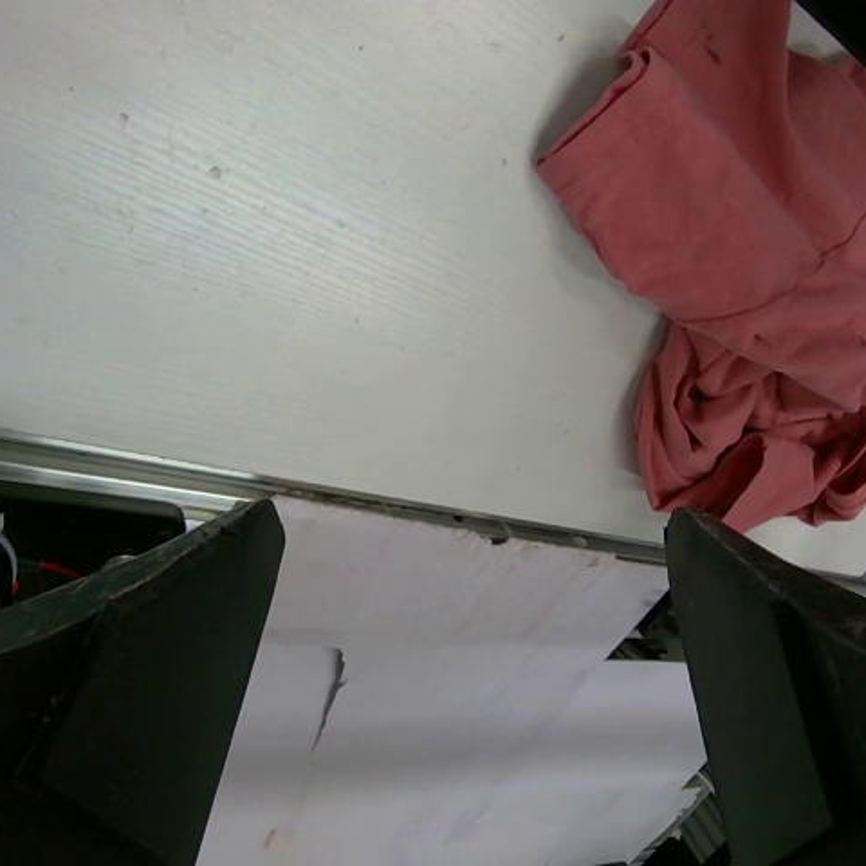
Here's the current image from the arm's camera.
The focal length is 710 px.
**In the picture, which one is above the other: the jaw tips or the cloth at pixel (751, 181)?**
The cloth at pixel (751, 181)

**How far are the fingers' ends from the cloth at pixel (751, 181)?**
About 26.6 cm

